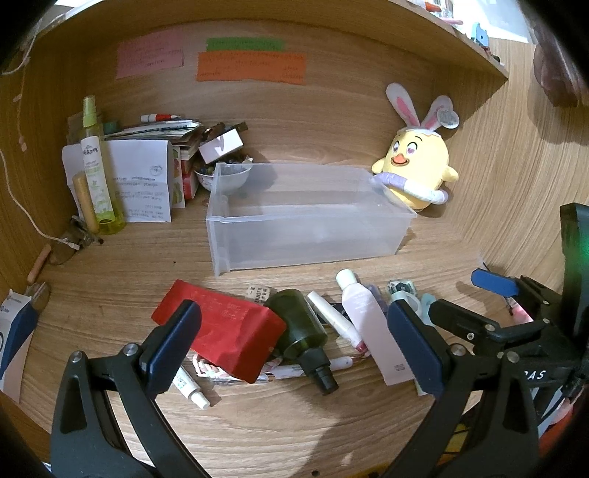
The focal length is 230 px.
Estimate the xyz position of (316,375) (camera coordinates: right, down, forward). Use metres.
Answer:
(0.017, 0.102, 0.144)

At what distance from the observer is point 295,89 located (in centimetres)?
37.0

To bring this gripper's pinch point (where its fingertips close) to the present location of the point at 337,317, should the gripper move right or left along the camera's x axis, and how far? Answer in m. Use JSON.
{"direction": "right", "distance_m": 0.039}

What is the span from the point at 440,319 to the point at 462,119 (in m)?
0.446

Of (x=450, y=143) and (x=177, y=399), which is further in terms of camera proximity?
(x=450, y=143)

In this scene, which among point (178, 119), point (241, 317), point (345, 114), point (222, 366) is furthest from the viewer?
point (345, 114)

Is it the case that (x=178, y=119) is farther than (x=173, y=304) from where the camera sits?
Yes

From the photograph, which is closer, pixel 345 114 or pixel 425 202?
pixel 425 202

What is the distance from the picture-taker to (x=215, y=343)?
139 millimetres

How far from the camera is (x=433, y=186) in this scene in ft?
1.188

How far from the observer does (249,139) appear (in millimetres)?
415

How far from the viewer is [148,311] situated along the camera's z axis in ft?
0.629

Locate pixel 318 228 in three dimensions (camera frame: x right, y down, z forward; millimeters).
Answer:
(27, -10, 243)

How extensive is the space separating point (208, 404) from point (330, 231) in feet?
0.686

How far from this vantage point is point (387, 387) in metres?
0.157

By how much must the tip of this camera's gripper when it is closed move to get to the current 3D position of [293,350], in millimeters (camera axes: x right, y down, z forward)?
(0, 50, 25)

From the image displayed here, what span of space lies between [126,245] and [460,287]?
1.624ft

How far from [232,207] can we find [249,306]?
24.1 cm

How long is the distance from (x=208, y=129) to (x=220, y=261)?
0.954 feet

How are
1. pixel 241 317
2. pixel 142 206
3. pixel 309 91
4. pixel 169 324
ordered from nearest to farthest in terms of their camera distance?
pixel 169 324, pixel 241 317, pixel 142 206, pixel 309 91

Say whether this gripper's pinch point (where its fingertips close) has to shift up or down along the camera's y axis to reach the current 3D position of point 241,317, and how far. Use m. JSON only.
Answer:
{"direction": "down", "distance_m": 0.022}

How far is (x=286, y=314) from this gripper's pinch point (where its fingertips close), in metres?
0.051

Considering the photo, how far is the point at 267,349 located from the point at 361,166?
1.529ft

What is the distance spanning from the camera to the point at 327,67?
13.66 inches

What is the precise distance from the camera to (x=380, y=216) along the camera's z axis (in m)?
0.252

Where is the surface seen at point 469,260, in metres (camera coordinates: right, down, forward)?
(0.320, 0.041, 0.322)

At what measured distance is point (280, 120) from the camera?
1.322ft
